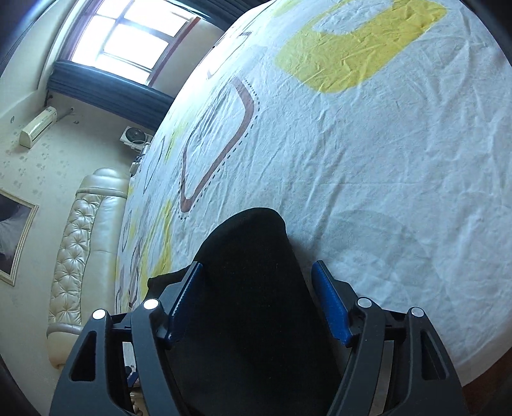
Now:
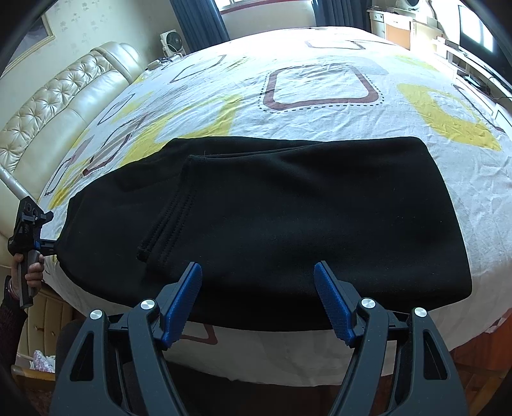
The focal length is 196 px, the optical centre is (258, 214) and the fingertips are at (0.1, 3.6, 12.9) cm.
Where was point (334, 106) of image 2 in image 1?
[216, 173]
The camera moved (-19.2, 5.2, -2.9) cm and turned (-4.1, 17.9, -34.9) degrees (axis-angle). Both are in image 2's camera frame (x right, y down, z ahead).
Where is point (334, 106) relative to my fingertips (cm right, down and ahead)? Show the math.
In image 1: (216, 173)
Lens distortion: too large to triangulate
Estimated depth ≈ 24.8 cm
Right of the camera ≈ 11.6 cm
Down from the camera ≈ -16.4 cm
From the fingertips = (right, down, depth) - fingertips = (11.6, -16.4, 24.8) - (0.1, 3.6, 12.9) = (11.5, -20.0, 11.9) cm
Between the fingers? no
